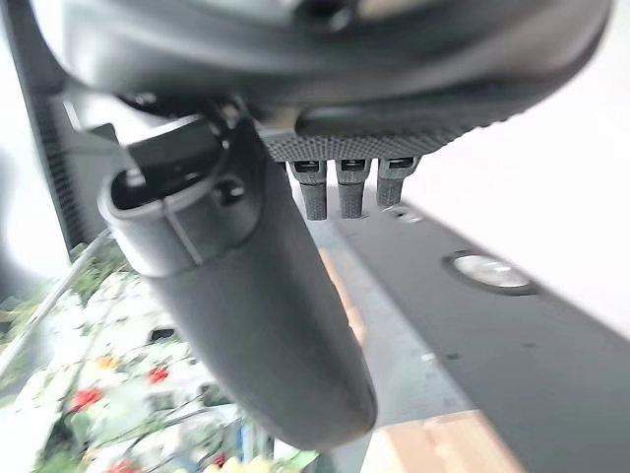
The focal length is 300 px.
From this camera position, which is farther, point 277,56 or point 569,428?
point 569,428

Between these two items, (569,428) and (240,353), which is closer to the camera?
(240,353)

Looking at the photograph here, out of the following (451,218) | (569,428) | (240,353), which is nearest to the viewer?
(240,353)

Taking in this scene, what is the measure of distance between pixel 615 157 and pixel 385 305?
0.502 meters

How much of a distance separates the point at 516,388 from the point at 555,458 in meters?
0.092

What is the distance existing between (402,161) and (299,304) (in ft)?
0.277

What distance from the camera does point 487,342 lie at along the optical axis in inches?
19.06

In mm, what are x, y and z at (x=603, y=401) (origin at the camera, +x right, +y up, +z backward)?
(402, -216, -393)

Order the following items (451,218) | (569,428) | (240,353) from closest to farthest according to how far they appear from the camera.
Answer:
1. (240,353)
2. (569,428)
3. (451,218)

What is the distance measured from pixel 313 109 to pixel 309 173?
77 millimetres

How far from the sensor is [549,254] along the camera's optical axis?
65.3cm

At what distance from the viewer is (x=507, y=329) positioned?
0.514m

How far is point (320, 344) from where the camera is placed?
6.8 cm

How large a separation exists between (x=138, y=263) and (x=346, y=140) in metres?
0.055

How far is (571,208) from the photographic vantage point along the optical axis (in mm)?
607

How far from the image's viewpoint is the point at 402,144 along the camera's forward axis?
0.078 meters

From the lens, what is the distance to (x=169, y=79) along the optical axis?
0.046m

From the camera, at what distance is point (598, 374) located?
0.433 m

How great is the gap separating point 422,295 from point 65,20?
0.622 meters

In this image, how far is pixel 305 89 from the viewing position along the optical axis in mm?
48

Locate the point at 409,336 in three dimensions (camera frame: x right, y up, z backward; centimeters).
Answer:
(16.7, -15.6, -50.0)

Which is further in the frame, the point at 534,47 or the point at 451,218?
the point at 451,218

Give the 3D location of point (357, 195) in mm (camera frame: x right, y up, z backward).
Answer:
(25, 27, -159)
